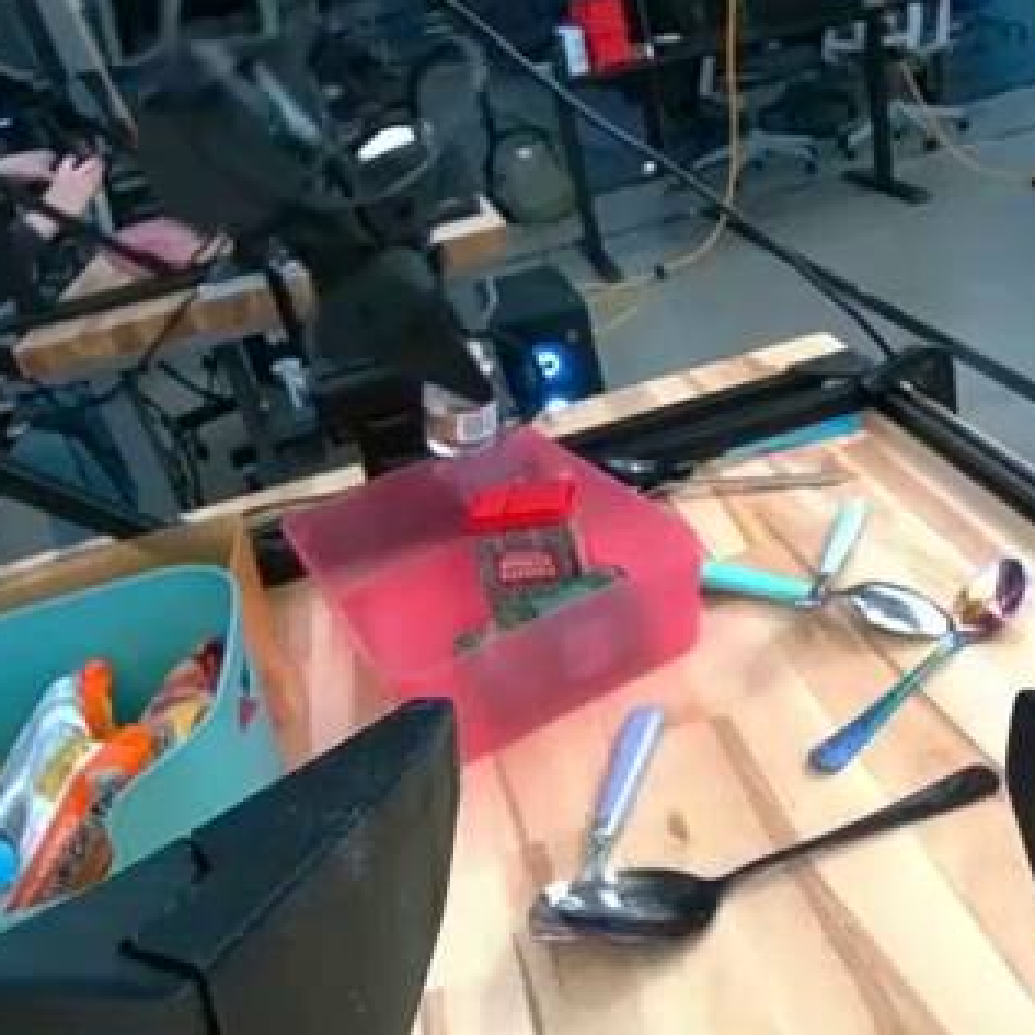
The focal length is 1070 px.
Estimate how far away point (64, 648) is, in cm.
54.8
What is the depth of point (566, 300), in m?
2.555
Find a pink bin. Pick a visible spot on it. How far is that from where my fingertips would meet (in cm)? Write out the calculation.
Where the fingertips would meet: pixel (763, 754), depth ≈ 10.9 cm
Pink bin: pixel (382, 543), depth ≈ 75.6 cm
Forward = object depth - fingertip depth = 75.6 - 10.9 = 64.7 cm
Right of the fingertips ≈ -20.6 cm
Down from the fingertips ≈ -3.8 cm
Total distance = √(forward² + right² + down²) = √(64.7² + (-20.6)² + (-3.8)²) = 68.0 cm
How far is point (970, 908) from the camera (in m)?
0.425
